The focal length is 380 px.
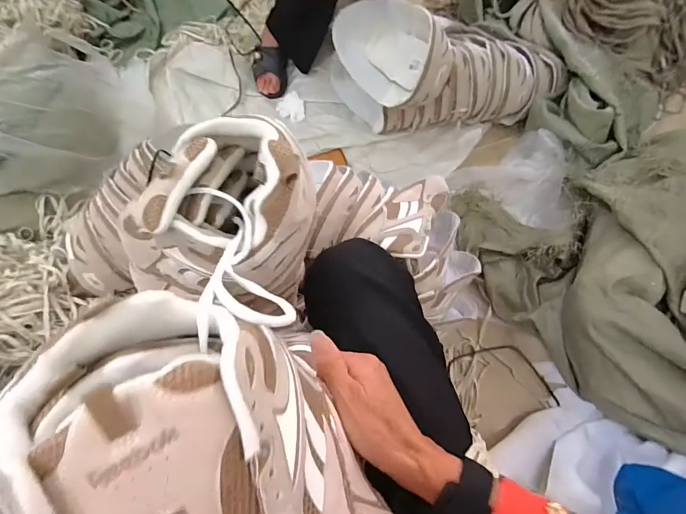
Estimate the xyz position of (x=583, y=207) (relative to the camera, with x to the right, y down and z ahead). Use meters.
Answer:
(0.487, -0.099, 0.754)

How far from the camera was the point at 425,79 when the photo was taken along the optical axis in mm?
748

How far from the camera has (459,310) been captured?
2.309 ft

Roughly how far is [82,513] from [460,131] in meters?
1.012

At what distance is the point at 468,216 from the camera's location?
839 millimetres

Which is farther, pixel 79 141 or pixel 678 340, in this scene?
pixel 79 141

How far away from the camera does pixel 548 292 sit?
74.8 centimetres

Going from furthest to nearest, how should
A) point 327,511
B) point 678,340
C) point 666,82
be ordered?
point 666,82 > point 678,340 > point 327,511

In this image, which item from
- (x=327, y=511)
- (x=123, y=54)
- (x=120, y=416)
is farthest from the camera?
(x=123, y=54)

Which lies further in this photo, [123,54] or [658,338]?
[123,54]

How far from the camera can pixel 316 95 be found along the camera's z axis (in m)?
1.058

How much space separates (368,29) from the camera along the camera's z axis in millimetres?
824

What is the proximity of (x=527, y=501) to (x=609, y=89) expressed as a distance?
2.877 ft

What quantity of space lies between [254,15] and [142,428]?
53.49 inches

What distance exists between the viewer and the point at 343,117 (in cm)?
102.5

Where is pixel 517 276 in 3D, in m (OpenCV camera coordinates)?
(0.369, 0.042, 0.790)

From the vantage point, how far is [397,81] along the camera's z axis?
82.7cm

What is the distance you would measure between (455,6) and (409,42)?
45.0 centimetres

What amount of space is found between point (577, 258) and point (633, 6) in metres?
0.612

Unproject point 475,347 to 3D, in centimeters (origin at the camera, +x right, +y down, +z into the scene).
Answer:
(27.6, 18.7, 77.6)

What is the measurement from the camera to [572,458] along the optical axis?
2.076 ft

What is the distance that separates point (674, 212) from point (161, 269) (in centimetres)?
76.6
